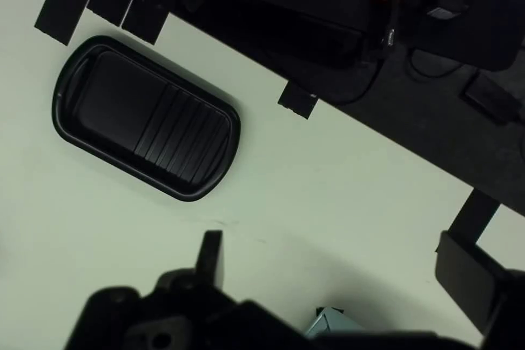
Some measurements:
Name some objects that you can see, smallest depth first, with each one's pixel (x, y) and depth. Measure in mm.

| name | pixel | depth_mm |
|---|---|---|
| black rectangular tray | [112, 102] | 566 |
| black power adapter | [480, 92] | 1372 |

